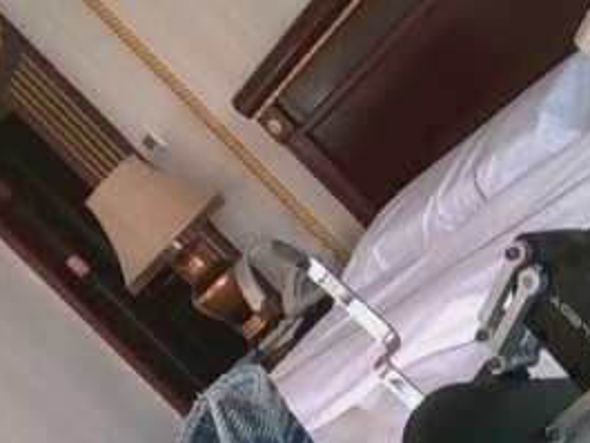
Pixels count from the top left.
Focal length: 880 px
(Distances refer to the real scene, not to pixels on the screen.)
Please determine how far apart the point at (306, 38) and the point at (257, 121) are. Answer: Best guess: 340mm.
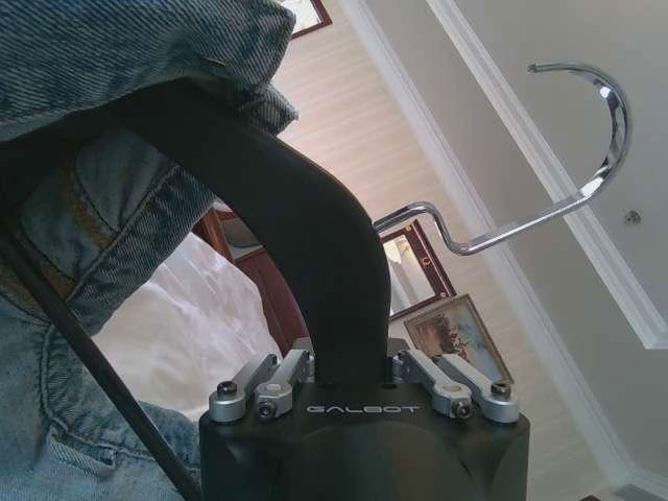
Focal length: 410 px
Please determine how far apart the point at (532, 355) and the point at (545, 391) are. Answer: Best guess: 305mm.
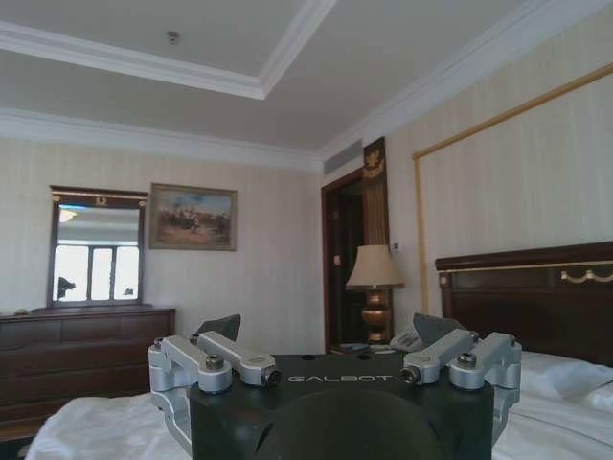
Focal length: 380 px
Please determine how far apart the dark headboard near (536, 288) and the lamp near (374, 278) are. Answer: Best guess: 1089mm.
